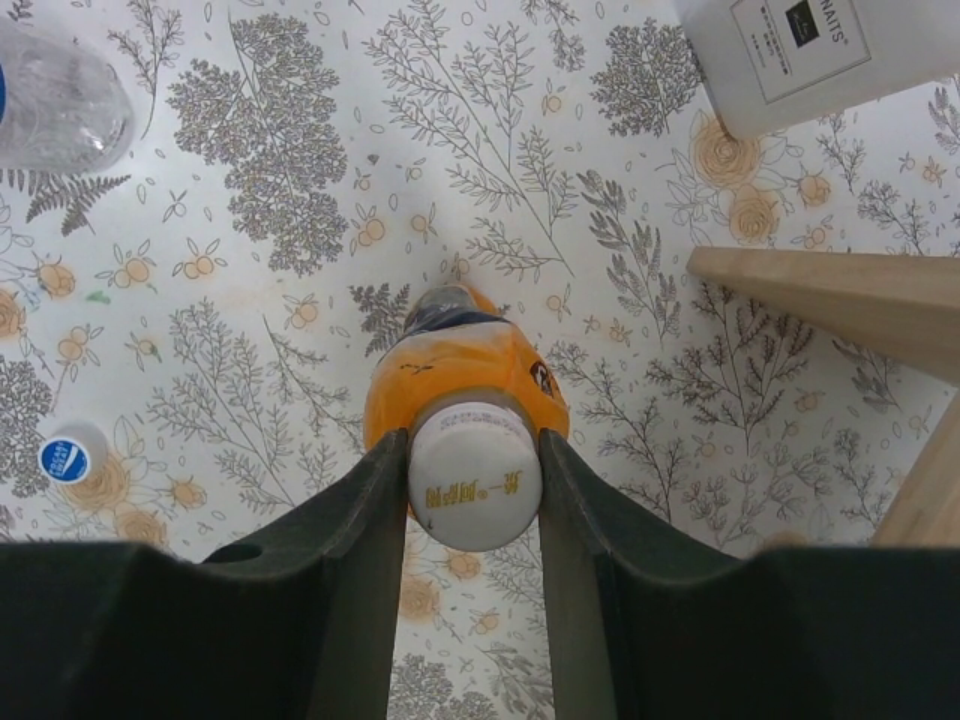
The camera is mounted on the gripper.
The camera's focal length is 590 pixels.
### If the fingertips moved straight toward the white cap at [474, 464] and could travel 0.4 inches, would they fall short of it?
A. No
B. Yes
B. Yes

### Compared with the label, is the orange bottle on the right or the left in the picture?
A. right
B. left
A. right

### Seen from the camera, does the label appear closer or farther than the white cap at [474, 464]?
A. closer
B. farther
B. farther

### What depth direction, closer to the camera or farther from it, takes the orange bottle to the label?
A. closer
B. farther
B. farther

